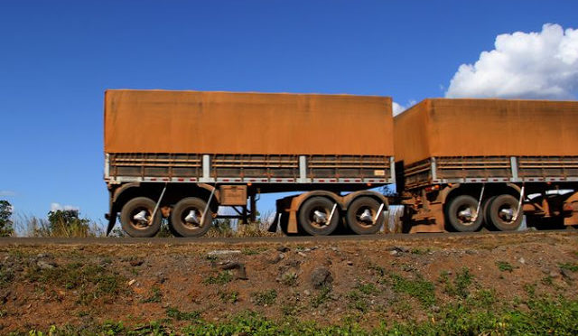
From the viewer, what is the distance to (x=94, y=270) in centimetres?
785

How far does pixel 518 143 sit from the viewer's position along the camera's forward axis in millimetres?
15000

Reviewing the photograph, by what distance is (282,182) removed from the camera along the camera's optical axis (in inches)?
524

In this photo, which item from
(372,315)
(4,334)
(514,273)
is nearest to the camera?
(4,334)

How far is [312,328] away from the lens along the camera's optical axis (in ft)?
20.3

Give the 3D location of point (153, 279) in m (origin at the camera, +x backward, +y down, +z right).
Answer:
(-7.84, 1.64, -1.99)

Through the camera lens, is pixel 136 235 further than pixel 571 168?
No

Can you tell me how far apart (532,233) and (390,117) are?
14.9ft

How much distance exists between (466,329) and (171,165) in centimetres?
857

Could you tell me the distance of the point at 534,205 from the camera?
15.2 meters

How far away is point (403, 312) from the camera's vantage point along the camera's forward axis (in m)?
7.44

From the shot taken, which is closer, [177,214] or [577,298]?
[577,298]

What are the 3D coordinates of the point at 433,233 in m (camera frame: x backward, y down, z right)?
(-13.52, 1.66, 3.68)

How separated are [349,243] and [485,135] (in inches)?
255

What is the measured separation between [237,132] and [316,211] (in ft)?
9.20

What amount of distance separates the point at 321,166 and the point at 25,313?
820cm

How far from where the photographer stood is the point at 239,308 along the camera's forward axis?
7246 millimetres

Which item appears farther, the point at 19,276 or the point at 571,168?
the point at 571,168

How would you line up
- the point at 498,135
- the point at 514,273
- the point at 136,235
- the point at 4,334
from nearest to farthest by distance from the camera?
the point at 4,334 < the point at 514,273 < the point at 136,235 < the point at 498,135

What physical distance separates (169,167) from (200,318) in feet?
21.3

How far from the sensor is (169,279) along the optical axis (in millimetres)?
7879

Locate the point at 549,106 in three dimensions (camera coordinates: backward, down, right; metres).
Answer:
(-15.59, -1.81, 7.62)

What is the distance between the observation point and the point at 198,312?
23.0 ft
